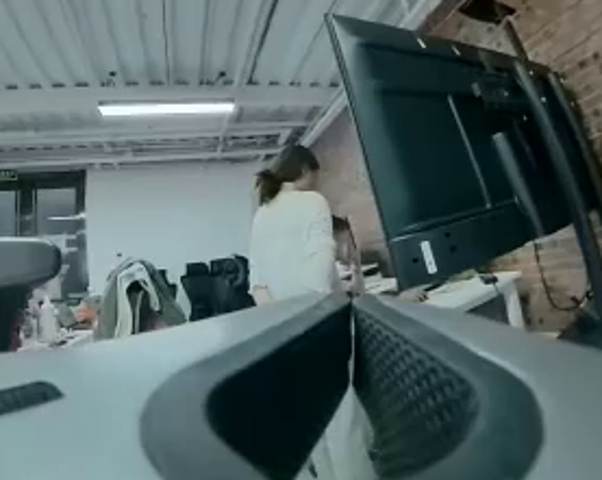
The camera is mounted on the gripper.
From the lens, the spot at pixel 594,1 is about 807 millimeters away.
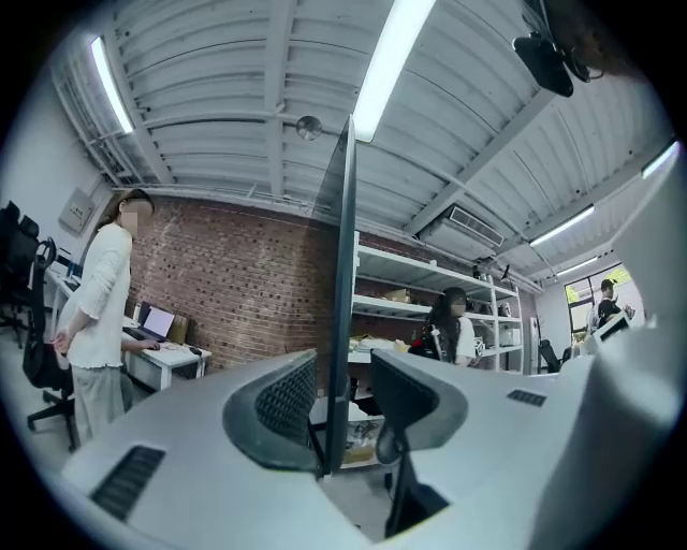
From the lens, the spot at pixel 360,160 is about 1575 millimeters away.
